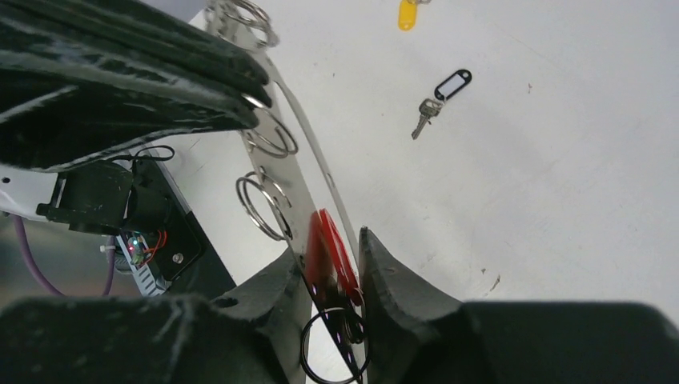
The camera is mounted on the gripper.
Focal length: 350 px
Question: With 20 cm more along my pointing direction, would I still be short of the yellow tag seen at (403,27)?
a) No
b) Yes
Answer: b

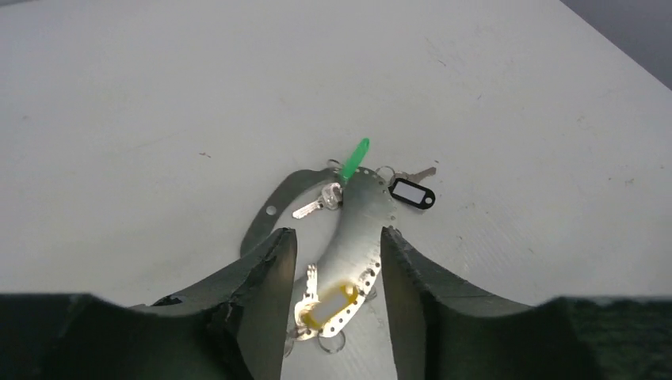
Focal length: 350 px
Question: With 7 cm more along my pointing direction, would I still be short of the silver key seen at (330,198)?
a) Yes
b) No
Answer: a

